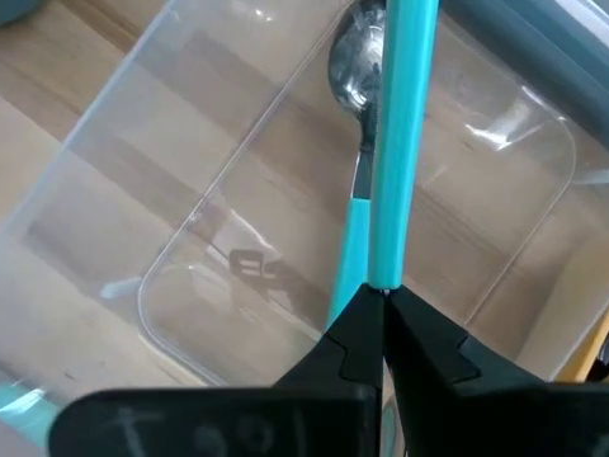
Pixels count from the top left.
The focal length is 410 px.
How far is the spot at pixel (x=169, y=283) from me, looking through this camera? Roughly is fine. Tell me briefly. -> About 0.18 m from the camera.
How far is the spot at pixel (x=103, y=259) from me, looking through this camera? Roughly is fine. Tell me briefly. -> About 0.18 m from the camera.
How far is the spot at pixel (x=555, y=215) from me, looking through this camera? Roughly is fine. Tell me briefly. -> About 0.16 m from the camera.
How far is the spot at pixel (x=480, y=39) from me, looking through this camera? Roughly is fine. Tell me briefly. -> About 0.16 m from the camera.
How far is the spot at pixel (x=122, y=213) from me, looking through this camera? Roughly is fine. Tell me briefly. -> About 0.18 m from the camera.
